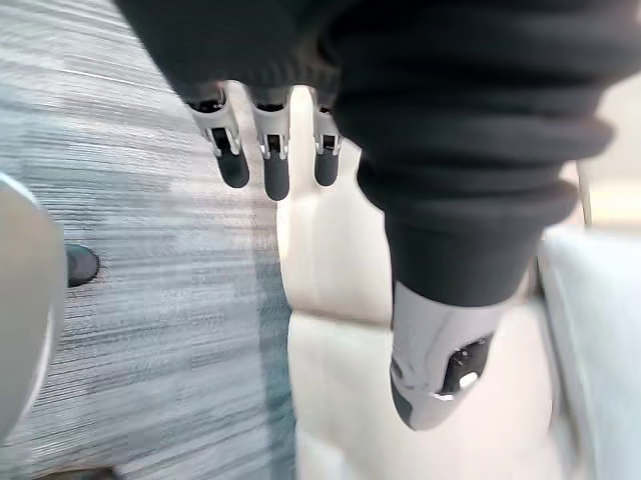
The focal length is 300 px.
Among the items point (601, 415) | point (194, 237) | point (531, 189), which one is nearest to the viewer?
point (531, 189)

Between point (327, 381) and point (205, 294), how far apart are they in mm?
292

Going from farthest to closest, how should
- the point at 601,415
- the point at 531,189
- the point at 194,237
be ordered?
1. the point at 194,237
2. the point at 601,415
3. the point at 531,189

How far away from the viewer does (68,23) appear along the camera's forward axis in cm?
52.9

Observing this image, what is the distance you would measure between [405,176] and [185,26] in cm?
5.4

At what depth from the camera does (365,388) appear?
38.9 centimetres

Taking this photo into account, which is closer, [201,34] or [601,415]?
[201,34]

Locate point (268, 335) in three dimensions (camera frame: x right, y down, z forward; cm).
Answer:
(-12.3, 19.1, 64.4)

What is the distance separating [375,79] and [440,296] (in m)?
0.048

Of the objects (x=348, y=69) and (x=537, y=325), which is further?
(x=537, y=325)

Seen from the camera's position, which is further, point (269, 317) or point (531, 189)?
point (269, 317)

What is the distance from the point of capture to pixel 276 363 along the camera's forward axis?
2.113 ft

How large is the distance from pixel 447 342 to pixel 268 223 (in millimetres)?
628

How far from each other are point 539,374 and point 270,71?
0.523m

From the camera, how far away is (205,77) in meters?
0.079

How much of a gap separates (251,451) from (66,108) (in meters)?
0.703

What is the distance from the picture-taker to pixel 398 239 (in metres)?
0.071

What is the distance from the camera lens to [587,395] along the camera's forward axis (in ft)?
1.493

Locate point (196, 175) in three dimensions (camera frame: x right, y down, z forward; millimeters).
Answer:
(-259, -141, 607)

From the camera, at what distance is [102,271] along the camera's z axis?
1.677ft

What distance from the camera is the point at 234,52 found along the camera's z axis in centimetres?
6.7

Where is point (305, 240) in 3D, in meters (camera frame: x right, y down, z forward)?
(-0.034, -0.009, 0.493)

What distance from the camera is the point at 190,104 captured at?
118mm
